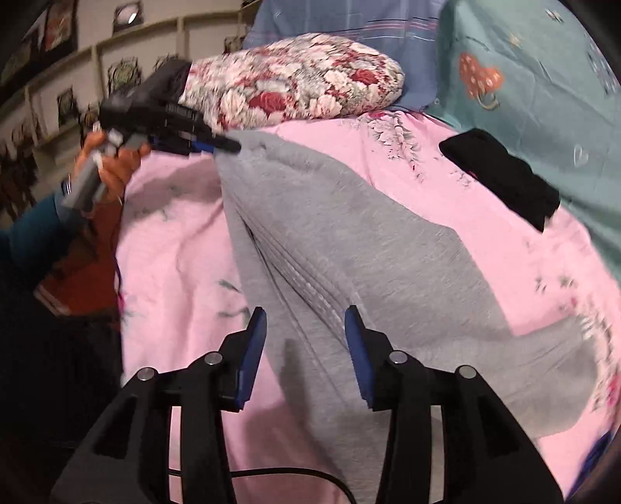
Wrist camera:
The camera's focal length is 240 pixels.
Question: What distance separates the red-and-white floral pillow at pixel 303,78 from the camera (millimetres)?
Answer: 468

Question: Does the camera see pixel 473,206 at a greater distance than pixel 360,50? (Y/N)
Answer: N.

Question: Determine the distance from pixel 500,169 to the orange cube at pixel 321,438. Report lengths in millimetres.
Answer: Not in frame.

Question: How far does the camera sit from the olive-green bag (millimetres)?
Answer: Not in this picture.

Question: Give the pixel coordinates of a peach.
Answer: Not in frame.

Question: Does pixel 244,384 lie farther from the camera than the grey knit sweatpants at pixel 349,248? (Y/N)
Answer: N.

Question: Can the camera see the folded black garment right now? (Y/N)
Answer: Y.

